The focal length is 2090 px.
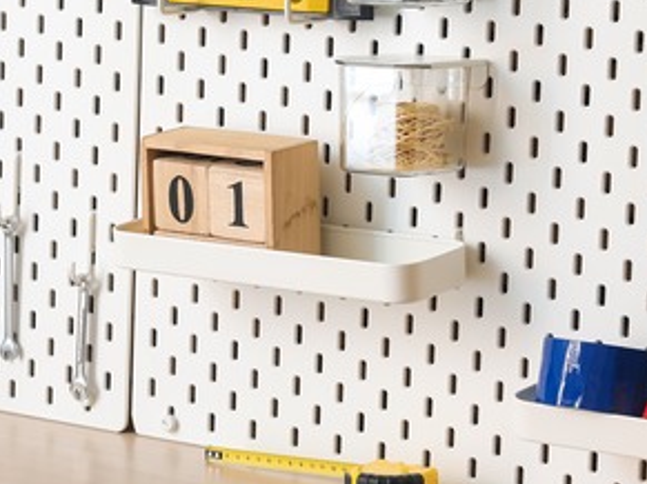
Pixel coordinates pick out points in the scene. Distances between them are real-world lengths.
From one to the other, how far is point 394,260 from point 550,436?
231mm

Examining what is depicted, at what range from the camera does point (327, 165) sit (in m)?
1.90

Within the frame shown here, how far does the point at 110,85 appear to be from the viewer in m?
1.99

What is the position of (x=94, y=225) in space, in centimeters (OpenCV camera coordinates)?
(-22, -2, 201)

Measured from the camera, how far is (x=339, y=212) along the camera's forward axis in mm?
1899

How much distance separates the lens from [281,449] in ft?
6.38

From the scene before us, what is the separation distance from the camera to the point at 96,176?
6.57 ft

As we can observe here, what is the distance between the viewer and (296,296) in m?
1.92

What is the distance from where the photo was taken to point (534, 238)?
181 cm

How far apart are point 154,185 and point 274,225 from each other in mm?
130

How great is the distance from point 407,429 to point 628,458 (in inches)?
8.3

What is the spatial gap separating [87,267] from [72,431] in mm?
162

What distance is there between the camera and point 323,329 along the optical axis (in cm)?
191

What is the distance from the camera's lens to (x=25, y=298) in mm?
2064

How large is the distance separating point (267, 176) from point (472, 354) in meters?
0.24

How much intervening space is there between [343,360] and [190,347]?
16 centimetres

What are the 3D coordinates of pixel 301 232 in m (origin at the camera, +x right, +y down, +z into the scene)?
(-0.02, -0.01, 1.84)

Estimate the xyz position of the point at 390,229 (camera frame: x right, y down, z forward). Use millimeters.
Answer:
(59, -11, 1879)
